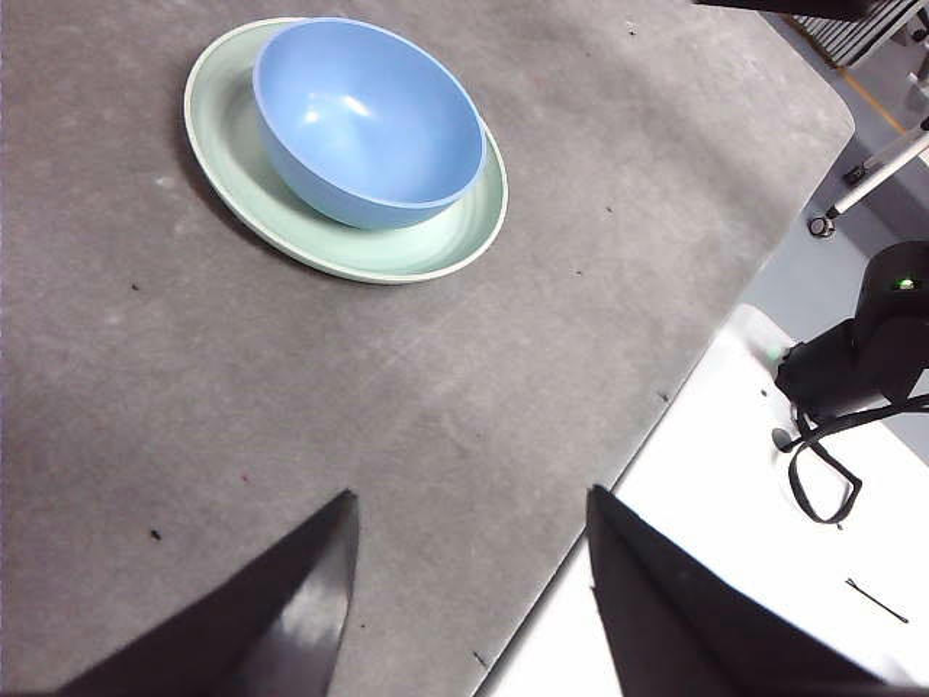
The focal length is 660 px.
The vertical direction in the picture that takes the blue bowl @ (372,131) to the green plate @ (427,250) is down.
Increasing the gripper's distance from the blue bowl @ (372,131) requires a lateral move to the right.
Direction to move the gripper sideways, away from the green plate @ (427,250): right.
